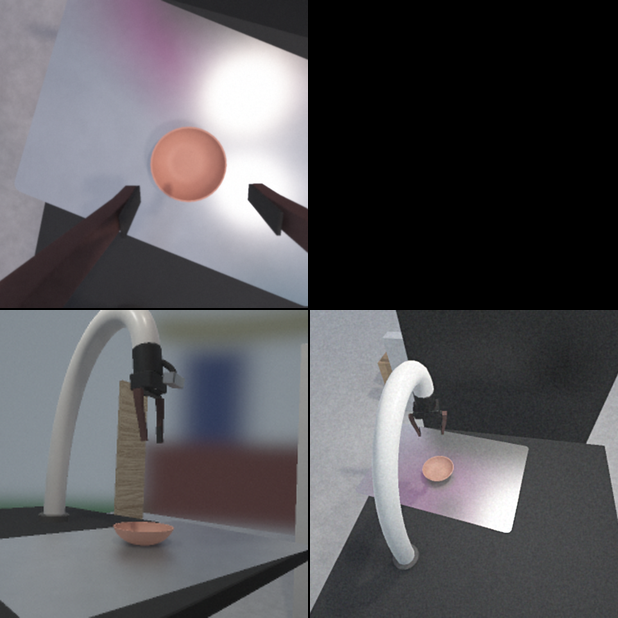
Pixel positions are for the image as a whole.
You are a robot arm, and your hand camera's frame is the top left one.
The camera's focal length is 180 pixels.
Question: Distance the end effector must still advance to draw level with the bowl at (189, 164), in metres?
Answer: Approx. 0.215m

